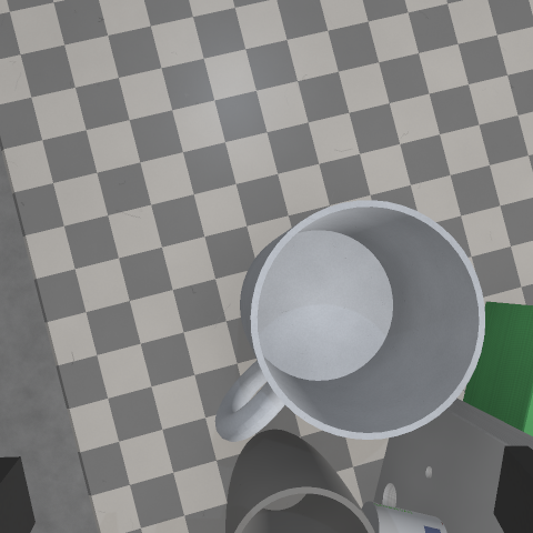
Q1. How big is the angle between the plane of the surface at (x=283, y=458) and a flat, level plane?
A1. 88°

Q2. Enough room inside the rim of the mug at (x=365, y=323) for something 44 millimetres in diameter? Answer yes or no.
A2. Yes

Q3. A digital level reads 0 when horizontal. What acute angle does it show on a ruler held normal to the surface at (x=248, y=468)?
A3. 3°

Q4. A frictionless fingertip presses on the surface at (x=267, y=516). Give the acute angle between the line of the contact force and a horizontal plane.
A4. 11°

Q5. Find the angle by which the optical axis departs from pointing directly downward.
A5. 6°

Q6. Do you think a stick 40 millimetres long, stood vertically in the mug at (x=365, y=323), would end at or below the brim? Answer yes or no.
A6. Yes

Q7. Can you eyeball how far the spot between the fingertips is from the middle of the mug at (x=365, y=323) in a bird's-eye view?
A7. 49 millimetres

